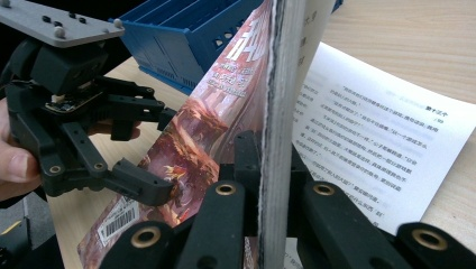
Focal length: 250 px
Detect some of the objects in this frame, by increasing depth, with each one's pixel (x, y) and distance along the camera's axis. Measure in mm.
1. white printed paper: [388, 141], 186 mm
2. blue plastic basket: [174, 42], 258 mm

